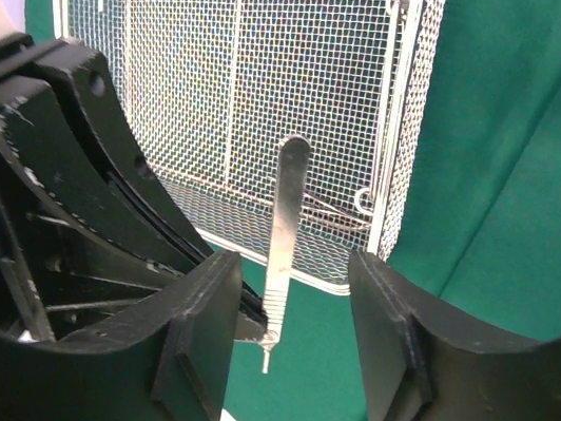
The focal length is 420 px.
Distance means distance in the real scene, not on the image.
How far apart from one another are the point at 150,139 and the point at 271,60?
0.178 meters

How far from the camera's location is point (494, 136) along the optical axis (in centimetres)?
25.0

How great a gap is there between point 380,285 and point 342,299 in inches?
9.85

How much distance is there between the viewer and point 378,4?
10.72 inches

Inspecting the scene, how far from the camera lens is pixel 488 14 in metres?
0.237

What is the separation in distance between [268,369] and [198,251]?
296mm

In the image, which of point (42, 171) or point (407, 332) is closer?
point (407, 332)

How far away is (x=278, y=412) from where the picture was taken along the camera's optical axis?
1.382 feet

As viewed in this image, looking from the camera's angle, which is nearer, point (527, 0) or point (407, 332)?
point (407, 332)

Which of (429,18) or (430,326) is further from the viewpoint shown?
(429,18)

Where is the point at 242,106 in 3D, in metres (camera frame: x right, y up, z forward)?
(-0.033, 0.091, 0.361)

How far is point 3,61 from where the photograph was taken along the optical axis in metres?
0.117

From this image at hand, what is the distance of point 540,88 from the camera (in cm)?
23.0

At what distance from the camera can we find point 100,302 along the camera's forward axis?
0.483 feet

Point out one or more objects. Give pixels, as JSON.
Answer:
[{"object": "slim flat steel instrument", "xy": [285, 212]}]

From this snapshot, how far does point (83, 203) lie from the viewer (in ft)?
0.415

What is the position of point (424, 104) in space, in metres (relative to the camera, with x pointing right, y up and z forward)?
(0.093, 0.068, 0.262)

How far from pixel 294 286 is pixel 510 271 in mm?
177
